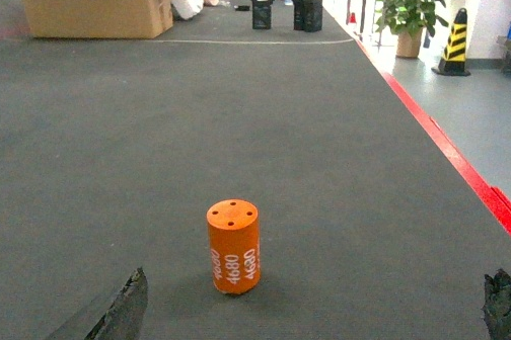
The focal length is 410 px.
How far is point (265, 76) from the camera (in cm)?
104.3
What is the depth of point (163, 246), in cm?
43.9
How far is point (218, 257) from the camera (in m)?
0.356
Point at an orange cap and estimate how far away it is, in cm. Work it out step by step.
Position in the image: (234, 248)
Endpoints: (230, 198), (239, 293)
Size in the image = sqrt((239 - 230)^2 + (293 - 198)^2) = 95 px
Actual size ≈ 8.8 cm
Depth = focal length * actual size / size in the image = 410 * 8.8 / 95 = 38.0 cm
